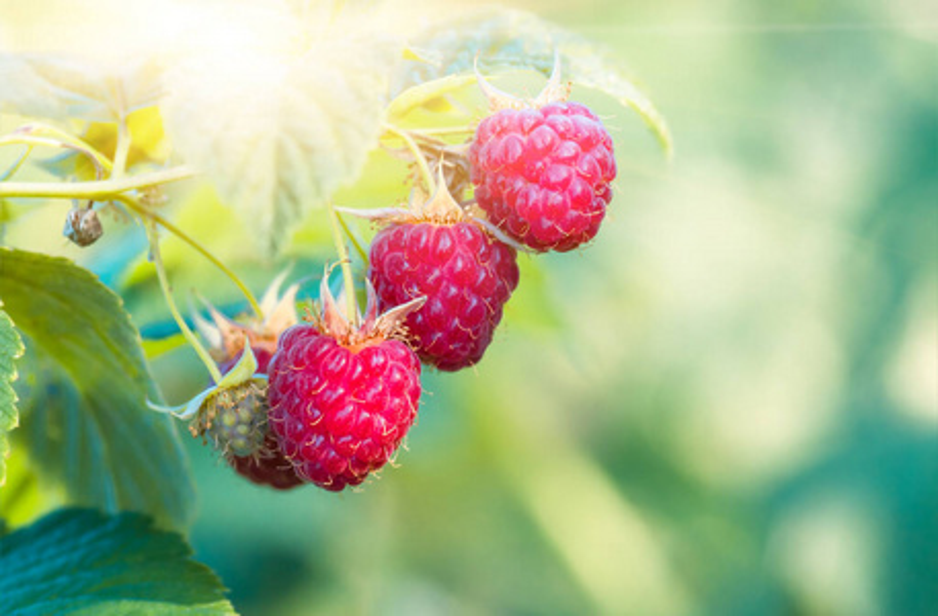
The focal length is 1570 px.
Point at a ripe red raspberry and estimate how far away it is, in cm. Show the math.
Position in the image: (343, 395)
Opposite edges: (323, 487), (370, 306)
Size in the image = √((370 − 323)² + (487 − 306)²) = 187 px
Actual size ≈ 2.4 cm
Depth = focal length × actual size / size in the image = 1570 × 2.4 / 187 = 20.1 cm
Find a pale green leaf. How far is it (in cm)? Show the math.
Position in the image: (528, 54)
Opposite edges: (419, 33), (661, 116)
Size in the image = √((661 − 419)² + (116 − 33)²) = 256 px
Actual size ≈ 3.4 cm
Depth = focal length × actual size / size in the image = 1570 × 3.4 / 256 = 20.9 cm
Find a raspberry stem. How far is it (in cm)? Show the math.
Position in the image: (173, 304)
Opposite edges: (144, 222), (214, 380)
Size in the image = √((214 − 144)² + (380 − 222)²) = 173 px
Actual size ≈ 2.2 cm
Depth = focal length × actual size / size in the image = 1570 × 2.2 / 173 = 20.0 cm
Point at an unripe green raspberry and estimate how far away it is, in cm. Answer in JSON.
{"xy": [239, 419], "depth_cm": 20.6}
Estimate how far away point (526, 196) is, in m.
0.195
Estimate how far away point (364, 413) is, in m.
0.204
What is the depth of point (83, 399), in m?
0.221
